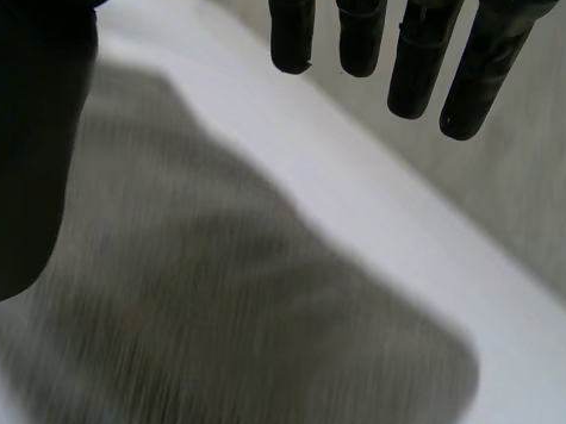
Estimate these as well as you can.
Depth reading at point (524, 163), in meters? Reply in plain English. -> That's 0.600m.
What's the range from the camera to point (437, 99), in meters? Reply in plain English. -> That's 0.661m.
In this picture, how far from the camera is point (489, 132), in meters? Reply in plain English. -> 0.624m or so.
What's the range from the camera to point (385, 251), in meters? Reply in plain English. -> Somewhere near 0.421m.
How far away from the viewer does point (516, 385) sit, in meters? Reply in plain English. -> That's 0.360m.
